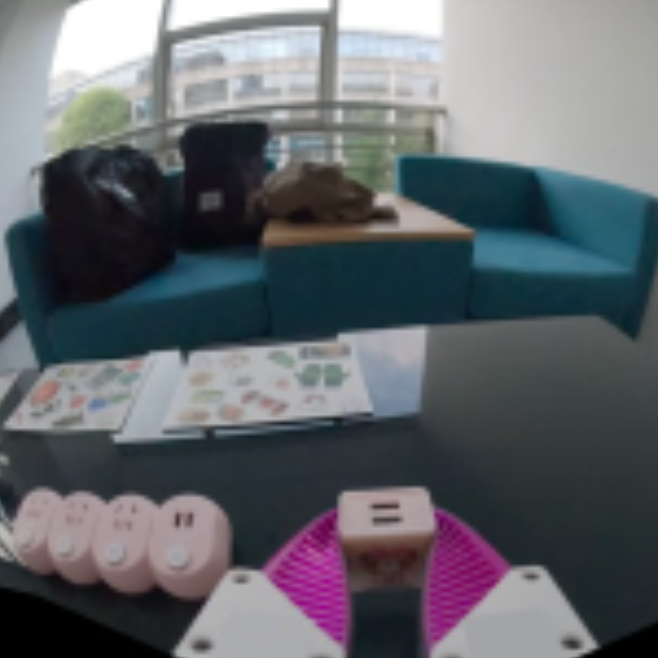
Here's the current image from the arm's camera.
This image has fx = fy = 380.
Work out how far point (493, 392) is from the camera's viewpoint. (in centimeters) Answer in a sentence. Point (493, 392) appears at a camera distance of 37.2 cm.
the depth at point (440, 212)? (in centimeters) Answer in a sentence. The picture puts point (440, 212) at a depth of 138.4 cm.
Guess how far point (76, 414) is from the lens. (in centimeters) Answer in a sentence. The picture puts point (76, 414) at a depth of 36.6 cm.
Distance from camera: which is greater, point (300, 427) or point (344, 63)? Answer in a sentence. In this photo, of point (300, 427) and point (344, 63), the more distant one is point (344, 63).
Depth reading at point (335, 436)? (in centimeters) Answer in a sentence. From the viewpoint of this photo, point (335, 436) is 33.0 cm away.
